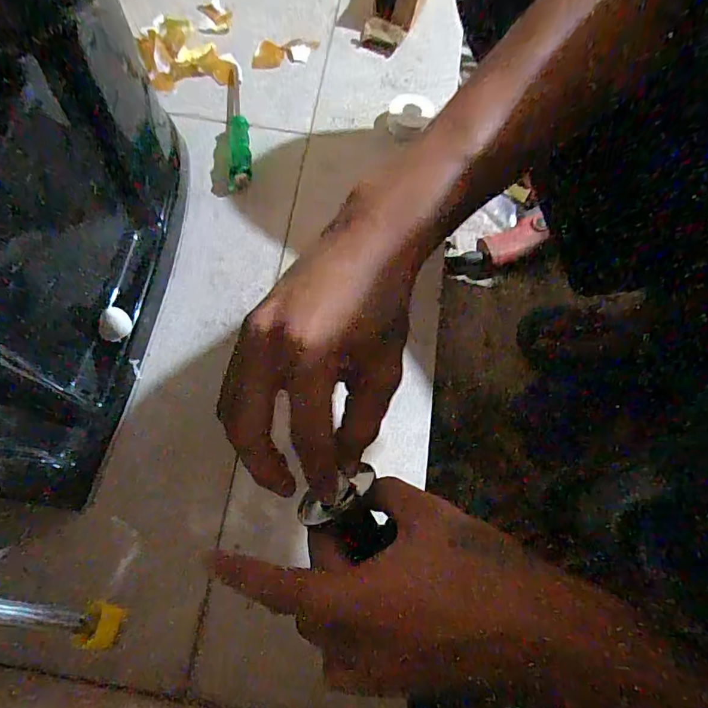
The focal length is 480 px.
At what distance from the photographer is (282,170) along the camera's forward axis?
1.941ft

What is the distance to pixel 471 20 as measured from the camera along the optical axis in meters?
0.51

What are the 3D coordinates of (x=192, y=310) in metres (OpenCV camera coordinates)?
(-0.166, -0.042, 0.479)

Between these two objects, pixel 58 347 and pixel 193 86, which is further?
pixel 193 86

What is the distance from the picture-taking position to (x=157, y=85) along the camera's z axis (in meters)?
0.59

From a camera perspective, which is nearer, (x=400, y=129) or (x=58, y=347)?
(x=58, y=347)

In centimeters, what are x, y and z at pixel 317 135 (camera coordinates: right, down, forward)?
(-4.9, -25.4, 61.0)

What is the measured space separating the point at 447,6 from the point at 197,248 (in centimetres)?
45.2

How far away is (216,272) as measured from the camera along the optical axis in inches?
19.98

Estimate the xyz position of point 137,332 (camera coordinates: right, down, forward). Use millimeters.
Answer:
(-203, -19, 430)

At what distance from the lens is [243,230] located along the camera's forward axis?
54.4cm

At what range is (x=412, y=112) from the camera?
0.62m

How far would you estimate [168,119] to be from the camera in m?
0.55

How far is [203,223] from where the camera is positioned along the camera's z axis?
0.53 meters

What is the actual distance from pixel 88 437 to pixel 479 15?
0.52 metres

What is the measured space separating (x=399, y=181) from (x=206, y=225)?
0.799 ft

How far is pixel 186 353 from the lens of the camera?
0.46 metres

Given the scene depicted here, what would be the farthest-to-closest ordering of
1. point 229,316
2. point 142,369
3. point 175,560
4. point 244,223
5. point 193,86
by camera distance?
point 193,86
point 244,223
point 229,316
point 142,369
point 175,560

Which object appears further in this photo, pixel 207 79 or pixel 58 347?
pixel 207 79

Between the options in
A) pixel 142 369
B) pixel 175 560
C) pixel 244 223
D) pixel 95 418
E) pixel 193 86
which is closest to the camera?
pixel 175 560

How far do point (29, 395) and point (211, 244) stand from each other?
0.804ft

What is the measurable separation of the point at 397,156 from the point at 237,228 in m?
0.22

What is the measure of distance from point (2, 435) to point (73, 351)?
0.291ft
